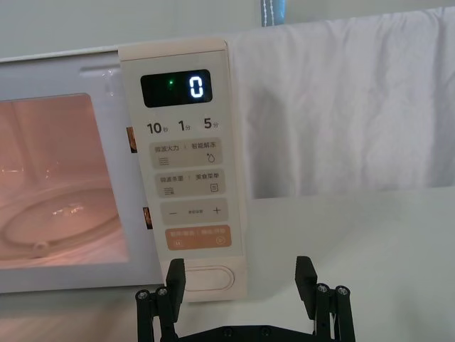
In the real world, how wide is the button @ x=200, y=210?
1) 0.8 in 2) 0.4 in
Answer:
1
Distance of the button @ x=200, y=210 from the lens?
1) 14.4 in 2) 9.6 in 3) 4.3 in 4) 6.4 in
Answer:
2
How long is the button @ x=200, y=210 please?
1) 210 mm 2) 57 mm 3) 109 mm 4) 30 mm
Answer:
2
